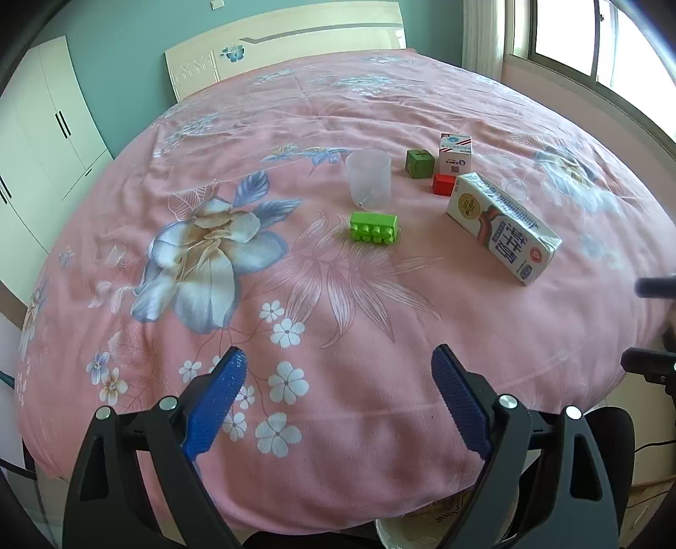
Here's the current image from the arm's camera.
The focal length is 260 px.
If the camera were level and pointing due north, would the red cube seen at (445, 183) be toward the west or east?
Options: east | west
east
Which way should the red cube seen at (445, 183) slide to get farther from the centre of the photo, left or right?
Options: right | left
right
